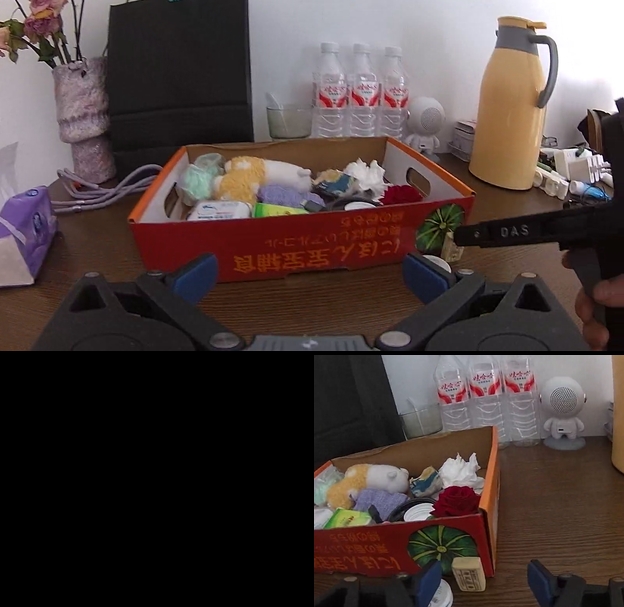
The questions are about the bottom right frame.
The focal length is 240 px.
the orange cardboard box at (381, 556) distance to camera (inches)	7.7
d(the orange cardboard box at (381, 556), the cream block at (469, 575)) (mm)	82
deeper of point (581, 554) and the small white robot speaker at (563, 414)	small white robot speaker at (563, 414)
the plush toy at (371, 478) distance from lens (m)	0.350
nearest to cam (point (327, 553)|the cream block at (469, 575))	cream block at (469, 575)
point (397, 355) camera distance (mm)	448
